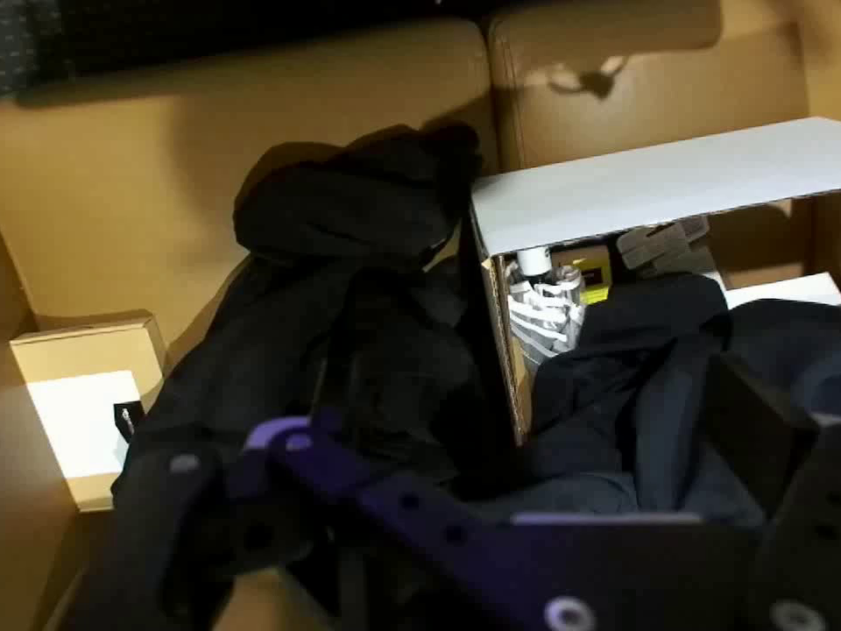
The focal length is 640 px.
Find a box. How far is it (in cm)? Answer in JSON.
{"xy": [90, 366], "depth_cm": 70.0}
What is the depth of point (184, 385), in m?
0.665
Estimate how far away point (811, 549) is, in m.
0.080
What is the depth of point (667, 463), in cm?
52.9
